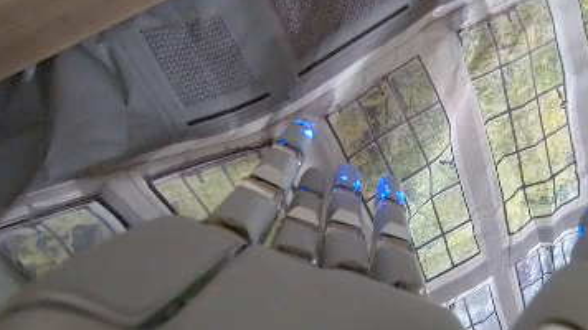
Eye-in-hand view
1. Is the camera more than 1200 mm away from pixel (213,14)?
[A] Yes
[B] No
B
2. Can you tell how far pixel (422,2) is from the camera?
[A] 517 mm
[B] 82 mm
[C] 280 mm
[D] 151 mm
A
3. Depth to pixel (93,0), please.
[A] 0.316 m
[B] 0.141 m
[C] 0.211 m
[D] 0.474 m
D
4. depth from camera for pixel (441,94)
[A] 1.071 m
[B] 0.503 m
B
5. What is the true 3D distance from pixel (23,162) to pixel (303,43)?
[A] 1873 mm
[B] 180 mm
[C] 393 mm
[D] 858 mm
C
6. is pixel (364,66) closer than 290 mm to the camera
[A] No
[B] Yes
A
